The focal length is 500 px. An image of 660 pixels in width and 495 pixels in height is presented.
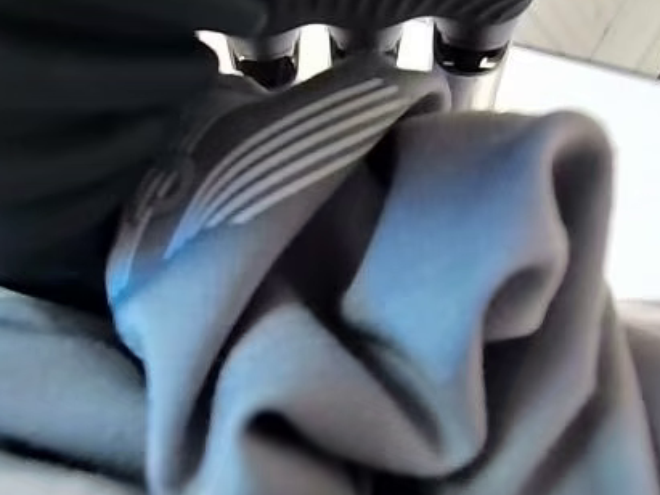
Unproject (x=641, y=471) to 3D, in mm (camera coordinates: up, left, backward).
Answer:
(-29, -40, -65)

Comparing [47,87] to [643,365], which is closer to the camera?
[47,87]

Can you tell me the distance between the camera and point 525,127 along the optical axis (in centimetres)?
6.6

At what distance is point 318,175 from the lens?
0.224 ft

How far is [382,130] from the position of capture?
71mm

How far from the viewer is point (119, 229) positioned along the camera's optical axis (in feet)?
0.23

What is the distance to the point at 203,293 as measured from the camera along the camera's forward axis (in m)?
0.06

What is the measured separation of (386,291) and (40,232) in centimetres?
4.6

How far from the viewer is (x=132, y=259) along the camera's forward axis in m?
0.07

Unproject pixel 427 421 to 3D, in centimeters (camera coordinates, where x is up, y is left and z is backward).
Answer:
(-2.2, -1.2, -6.3)

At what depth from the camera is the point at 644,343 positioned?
0.253ft

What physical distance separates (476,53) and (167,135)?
2.46 inches

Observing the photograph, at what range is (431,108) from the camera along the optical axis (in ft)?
0.25

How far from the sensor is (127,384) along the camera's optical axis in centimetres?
6.7

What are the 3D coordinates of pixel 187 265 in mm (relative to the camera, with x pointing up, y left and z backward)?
(-2, 18, -64)

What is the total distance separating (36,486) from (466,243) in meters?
0.06

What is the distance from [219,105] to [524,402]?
0.189 feet
